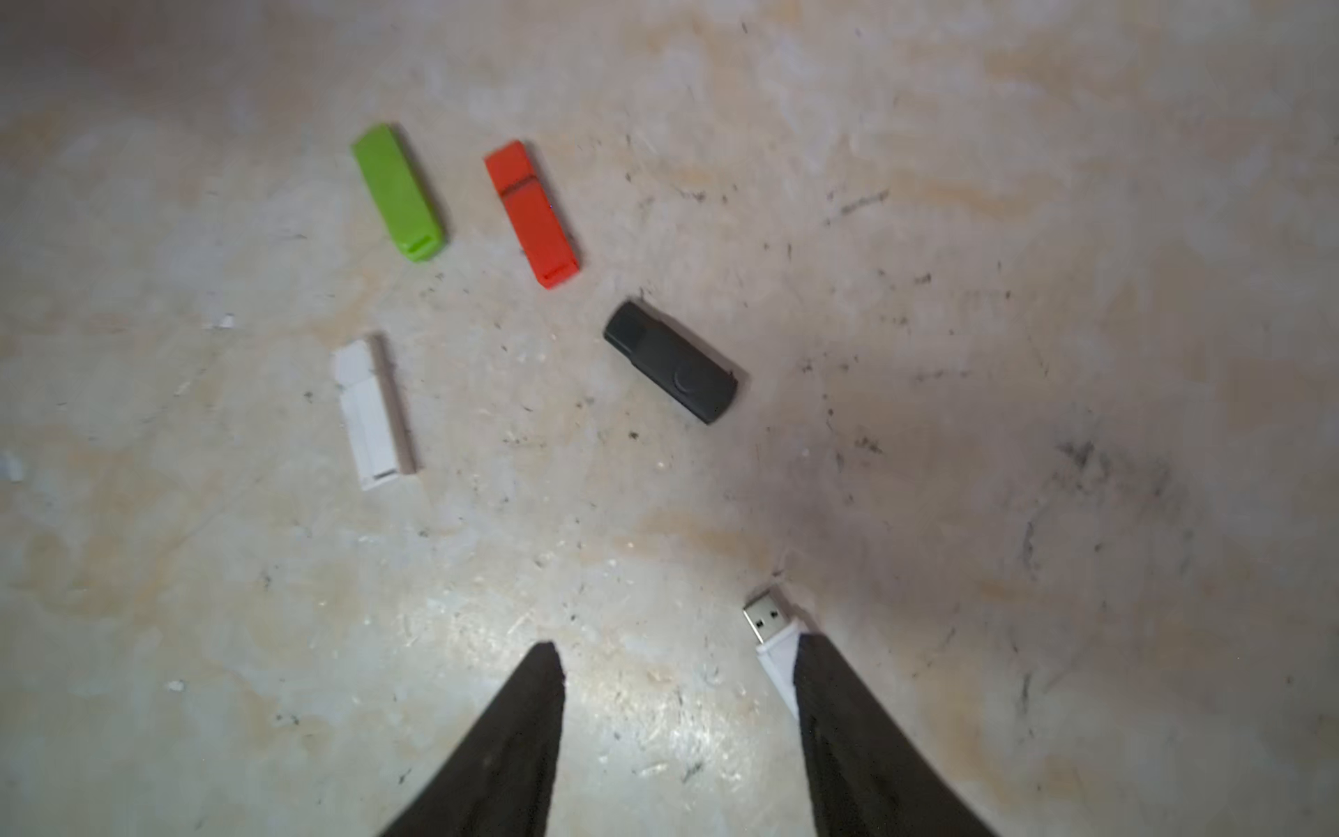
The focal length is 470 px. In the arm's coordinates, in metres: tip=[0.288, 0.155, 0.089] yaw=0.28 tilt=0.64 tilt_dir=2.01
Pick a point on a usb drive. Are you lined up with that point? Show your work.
Usb drive: pixel (770, 629)
Where the gripper would land if lowered straight down: (700, 599)
Error right in the picture ~ 0.024 m
Error up in the picture ~ -0.007 m
Picture right, in the arm's axes = (cos(yaw), sin(yaw)) = (cos(0.28), sin(0.28)) = (0.961, 0.276)
Picture up, in the arm's axes = (-sin(yaw), cos(yaw)) = (-0.276, 0.961)
Move = error right * picture right + error up * picture up = 0.024 * (0.961, 0.276) + (-0.007) * (-0.276, 0.961) = (0.025, 0.000) m
Target = tip + move = (0.288, 0.155) + (0.025, 0.000) = (0.313, 0.155) m
Length of the move = sqrt(0.025**2 + 0.000**2) = 0.025 m
Lined up (within 0.02 m)? 0.025 >= 0.02, so no
